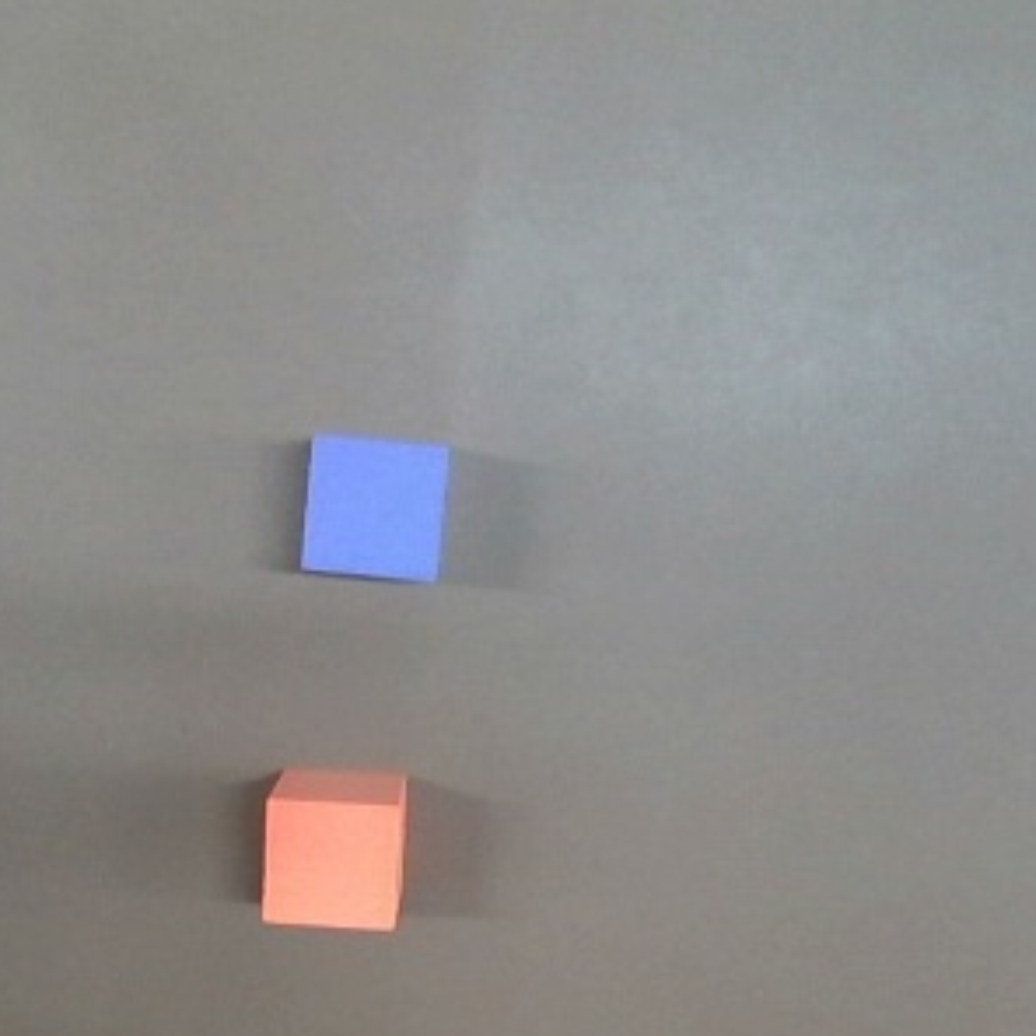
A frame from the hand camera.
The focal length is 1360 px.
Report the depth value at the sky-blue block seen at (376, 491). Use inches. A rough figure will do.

23 inches

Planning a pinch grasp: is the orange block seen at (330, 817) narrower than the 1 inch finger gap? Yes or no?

No

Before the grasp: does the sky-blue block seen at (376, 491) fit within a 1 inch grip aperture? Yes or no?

No

